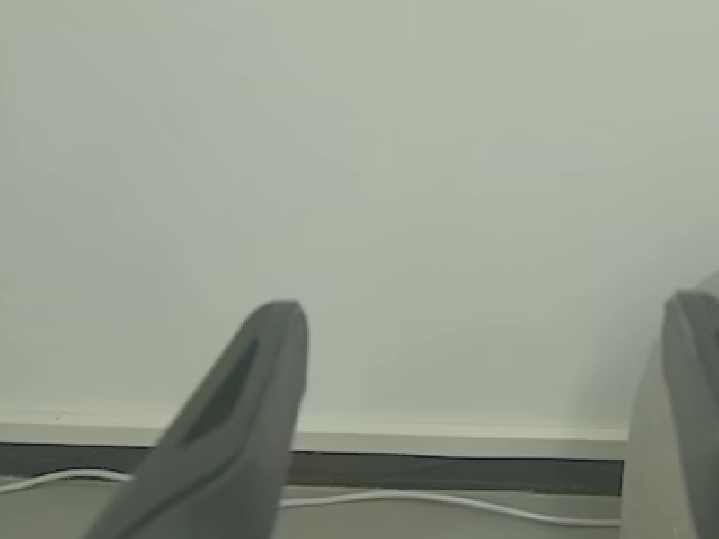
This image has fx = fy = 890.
Find the distance between the point at (626, 238) and the point at (119, 20). (Unit: millimeters) 401
Using depth, how far is the point at (168, 290) from the point at (367, 419) in millimeters? 210
Range to the point at (168, 290) in millimeters? 771
Tell which is farther away: the point at (119, 20) or the point at (204, 318). point at (204, 318)
Less than 1000 mm from the camera: is that where the point at (626, 238) is? Yes or no? yes
The point at (667, 8) — depth in millimeters? 556
